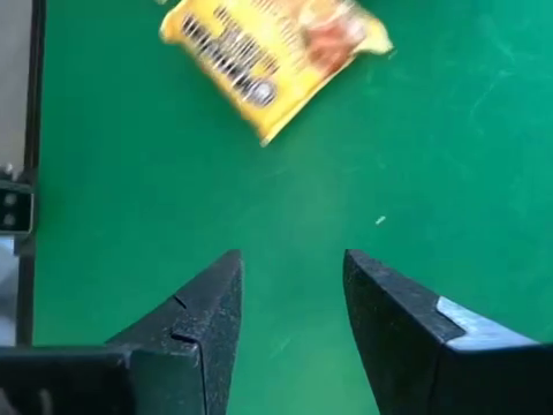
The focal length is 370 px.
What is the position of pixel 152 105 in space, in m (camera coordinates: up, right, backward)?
(0.090, -0.109, -0.328)

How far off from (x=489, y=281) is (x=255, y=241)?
0.555 ft

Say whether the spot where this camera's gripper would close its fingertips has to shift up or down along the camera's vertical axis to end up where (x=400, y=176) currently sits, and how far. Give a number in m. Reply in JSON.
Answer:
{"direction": "up", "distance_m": 0.041}

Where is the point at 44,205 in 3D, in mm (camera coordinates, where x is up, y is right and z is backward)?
(2, -214, -338)

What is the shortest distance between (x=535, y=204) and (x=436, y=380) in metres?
0.251

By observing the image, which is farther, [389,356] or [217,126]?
[217,126]

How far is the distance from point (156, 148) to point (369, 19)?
19.8 centimetres

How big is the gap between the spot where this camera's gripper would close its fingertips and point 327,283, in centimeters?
18.1

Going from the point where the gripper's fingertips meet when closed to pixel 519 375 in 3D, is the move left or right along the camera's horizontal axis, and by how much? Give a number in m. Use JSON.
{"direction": "right", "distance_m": 0.022}

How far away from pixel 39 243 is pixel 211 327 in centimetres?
34.1

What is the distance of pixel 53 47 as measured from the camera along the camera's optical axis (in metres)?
0.355

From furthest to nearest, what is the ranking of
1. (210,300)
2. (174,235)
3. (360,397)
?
(174,235), (360,397), (210,300)

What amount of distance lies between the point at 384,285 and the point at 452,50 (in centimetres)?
26.6

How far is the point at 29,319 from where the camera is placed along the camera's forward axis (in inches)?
13.02

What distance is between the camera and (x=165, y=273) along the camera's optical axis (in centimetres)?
30.9

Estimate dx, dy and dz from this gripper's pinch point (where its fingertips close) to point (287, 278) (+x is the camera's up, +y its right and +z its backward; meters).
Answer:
(-0.036, 0.001, -0.180)

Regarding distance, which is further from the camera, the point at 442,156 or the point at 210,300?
the point at 442,156

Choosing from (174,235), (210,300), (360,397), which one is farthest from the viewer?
(174,235)

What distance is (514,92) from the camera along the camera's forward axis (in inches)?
10.73

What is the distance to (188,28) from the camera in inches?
11.51

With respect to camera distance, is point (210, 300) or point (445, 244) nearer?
point (210, 300)

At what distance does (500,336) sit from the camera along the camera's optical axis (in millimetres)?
63

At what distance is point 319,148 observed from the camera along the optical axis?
11.63 inches

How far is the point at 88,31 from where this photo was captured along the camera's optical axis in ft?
1.146

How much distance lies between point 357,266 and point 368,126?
0.705 feet

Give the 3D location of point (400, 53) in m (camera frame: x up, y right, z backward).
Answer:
(0.118, 0.095, -0.291)

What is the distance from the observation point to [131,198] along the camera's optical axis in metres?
0.322
